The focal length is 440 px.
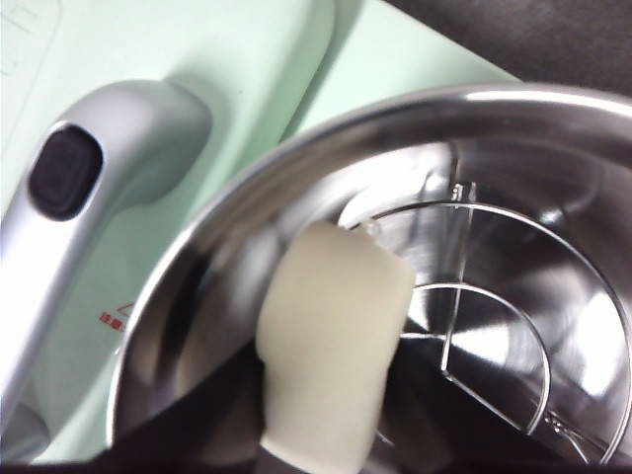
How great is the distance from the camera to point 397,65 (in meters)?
0.160

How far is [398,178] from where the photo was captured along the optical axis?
135 mm

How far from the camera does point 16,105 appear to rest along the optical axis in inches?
5.53

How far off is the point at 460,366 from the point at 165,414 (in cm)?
10.6

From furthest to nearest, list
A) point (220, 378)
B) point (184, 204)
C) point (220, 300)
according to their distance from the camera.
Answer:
point (184, 204), point (220, 300), point (220, 378)

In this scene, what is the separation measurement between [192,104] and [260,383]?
3.18 inches

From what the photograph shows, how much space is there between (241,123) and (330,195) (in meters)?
0.036

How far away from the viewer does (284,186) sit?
0.333 ft

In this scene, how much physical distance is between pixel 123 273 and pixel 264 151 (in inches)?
2.40

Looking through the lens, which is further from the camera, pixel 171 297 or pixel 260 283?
pixel 260 283

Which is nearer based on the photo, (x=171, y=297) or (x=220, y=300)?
(x=171, y=297)

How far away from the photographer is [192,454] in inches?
2.72

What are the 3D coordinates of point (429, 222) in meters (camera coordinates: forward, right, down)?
(0.148, 0.035, -0.004)

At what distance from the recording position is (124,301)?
145 millimetres

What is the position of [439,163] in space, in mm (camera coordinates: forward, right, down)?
(134, 35, -22)

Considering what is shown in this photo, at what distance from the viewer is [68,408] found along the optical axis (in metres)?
0.154

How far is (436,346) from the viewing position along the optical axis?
0.154m

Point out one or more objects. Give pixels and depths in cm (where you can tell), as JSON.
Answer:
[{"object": "smooth bun", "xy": [331, 337], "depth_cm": 9.9}, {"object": "wire rack", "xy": [494, 337]}, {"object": "steamer", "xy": [297, 148], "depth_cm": 8.6}]
